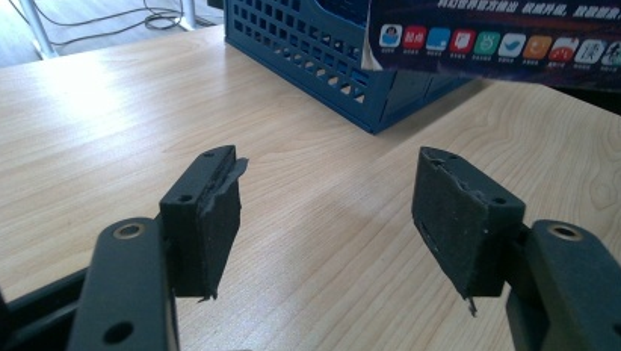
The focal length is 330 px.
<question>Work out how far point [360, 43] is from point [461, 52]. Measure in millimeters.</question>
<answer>101 millimeters</answer>
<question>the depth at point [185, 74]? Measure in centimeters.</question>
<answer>35.5 centimeters</answer>
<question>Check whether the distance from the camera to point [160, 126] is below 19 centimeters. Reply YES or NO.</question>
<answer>NO</answer>
